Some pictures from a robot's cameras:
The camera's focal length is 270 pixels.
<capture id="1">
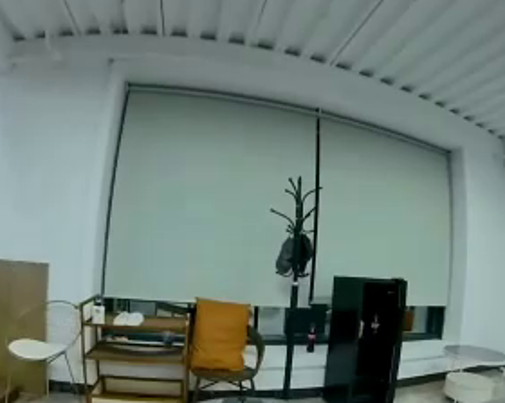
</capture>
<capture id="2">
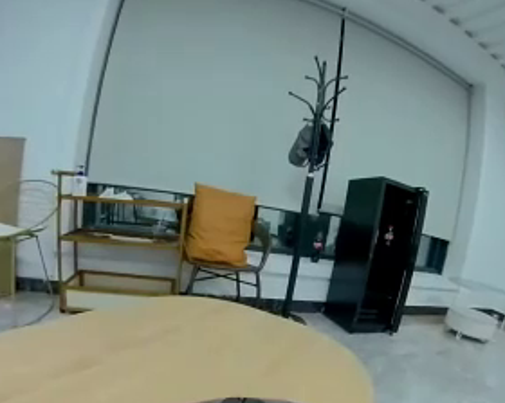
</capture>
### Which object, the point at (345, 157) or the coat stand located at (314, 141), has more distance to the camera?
The point at (345, 157)

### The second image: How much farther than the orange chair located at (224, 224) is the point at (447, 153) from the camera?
1.02 meters

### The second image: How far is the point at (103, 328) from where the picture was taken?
0.39 meters

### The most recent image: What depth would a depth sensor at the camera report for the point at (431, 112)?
2.65 meters

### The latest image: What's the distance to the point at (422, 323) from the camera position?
2.13 meters

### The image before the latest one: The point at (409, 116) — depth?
2.73 meters

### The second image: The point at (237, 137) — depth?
2.09 meters

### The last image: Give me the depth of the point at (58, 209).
1.29 meters

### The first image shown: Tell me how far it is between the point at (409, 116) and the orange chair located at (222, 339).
2.85 meters

